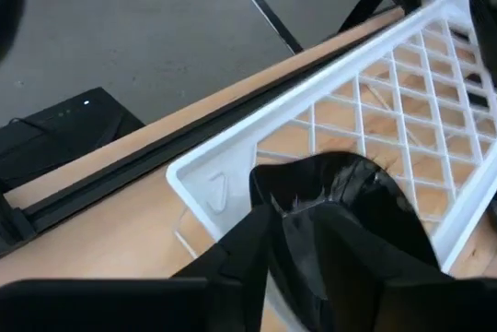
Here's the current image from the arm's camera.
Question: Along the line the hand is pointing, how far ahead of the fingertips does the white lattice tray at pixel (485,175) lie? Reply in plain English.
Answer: 4.4 in along the approach axis.

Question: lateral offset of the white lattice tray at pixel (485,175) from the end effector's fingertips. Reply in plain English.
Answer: 6.1 in to the right to line up with the white lattice tray at pixel (485,175).

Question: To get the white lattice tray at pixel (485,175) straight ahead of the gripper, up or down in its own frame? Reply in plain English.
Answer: In the gripper frame, pointing straight at the white lattice tray at pixel (485,175) requires the gripper to move down.

